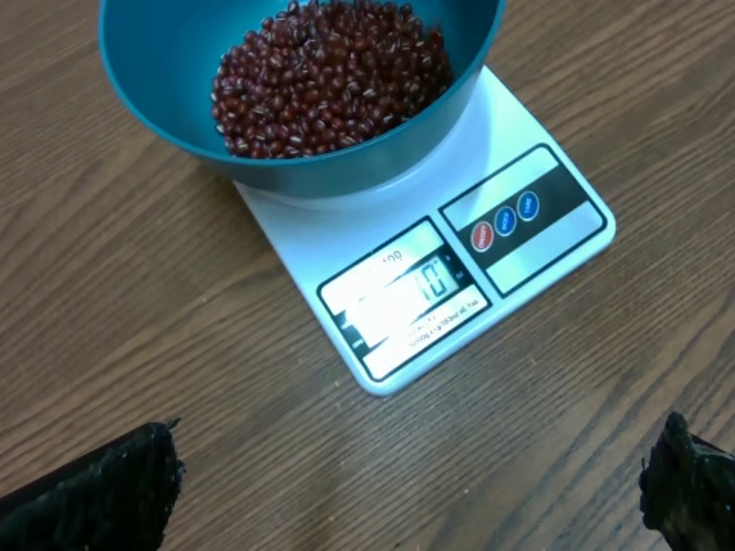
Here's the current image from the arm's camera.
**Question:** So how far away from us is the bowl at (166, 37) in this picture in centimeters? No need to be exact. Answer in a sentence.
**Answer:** The camera is 23 centimeters from the bowl.

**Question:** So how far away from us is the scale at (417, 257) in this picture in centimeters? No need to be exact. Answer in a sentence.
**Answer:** The camera is 25 centimeters from the scale.

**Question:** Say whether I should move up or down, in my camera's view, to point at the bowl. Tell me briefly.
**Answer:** Up from the camera's view.

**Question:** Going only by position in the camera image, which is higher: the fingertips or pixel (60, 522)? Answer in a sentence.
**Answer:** In the camera image, the fingertips appear higher than pixel (60, 522).

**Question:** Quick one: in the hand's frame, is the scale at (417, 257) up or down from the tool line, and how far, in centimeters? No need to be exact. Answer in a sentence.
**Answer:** Move 3 centimeters down.

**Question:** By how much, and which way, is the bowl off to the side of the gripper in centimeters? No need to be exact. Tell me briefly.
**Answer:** About 12 centimeters left, I think.

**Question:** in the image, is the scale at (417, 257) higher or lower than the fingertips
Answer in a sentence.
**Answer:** The scale at (417, 257) is higher in the image.

